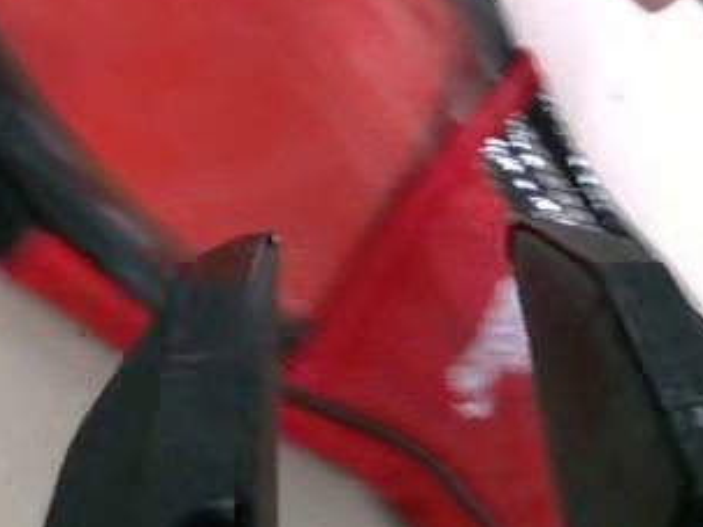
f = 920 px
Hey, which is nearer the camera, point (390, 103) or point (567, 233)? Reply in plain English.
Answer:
Point (567, 233) is in front.
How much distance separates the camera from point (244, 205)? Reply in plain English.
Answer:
It's roughly 0.184 metres from the lens.
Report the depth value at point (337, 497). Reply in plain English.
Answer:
Point (337, 497) sits about 0.204 metres away.
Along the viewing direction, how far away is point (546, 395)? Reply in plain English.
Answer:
Somewhere near 0.092 metres.
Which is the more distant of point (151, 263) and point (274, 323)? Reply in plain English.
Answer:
The more distant is point (151, 263).
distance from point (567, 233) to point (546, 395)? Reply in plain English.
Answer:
The distance is about 0.017 metres.
